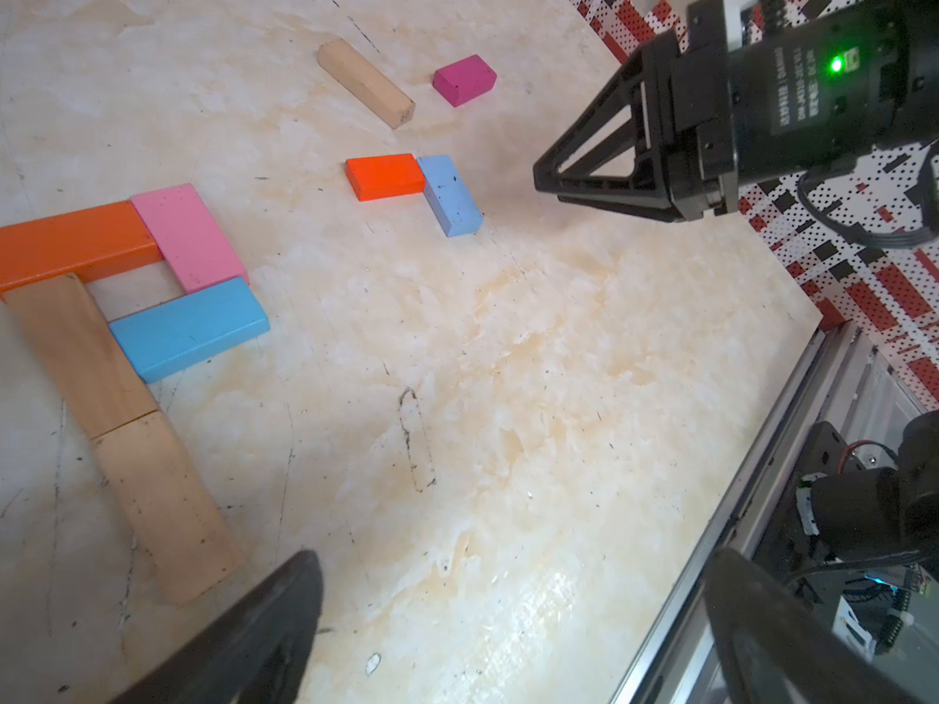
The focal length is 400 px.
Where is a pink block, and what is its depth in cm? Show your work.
Location: (188, 238)
Edges: (158, 190), (218, 283)
Span in the image = √((218 − 158)² + (283 − 190)²) = 111 px
Real span ≈ 6.0 cm
Depth = focal length × real span ÷ span in the image = 400 × 6.0 ÷ 111 = 21.6 cm
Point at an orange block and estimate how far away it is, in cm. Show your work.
Location: (60, 244)
Edges: (55, 216), (67, 273)
Span in the image = √((67 − 55)² + (273 − 216)²) = 58 px
Real span ≈ 2.9 cm
Depth = focal length × real span ÷ span in the image = 400 × 2.9 ÷ 58 = 20.0 cm
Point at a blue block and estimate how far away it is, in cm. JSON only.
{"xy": [188, 332], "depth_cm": 19.3}
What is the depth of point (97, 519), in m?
0.166
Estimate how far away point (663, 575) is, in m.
0.264
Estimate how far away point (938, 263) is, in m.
0.441
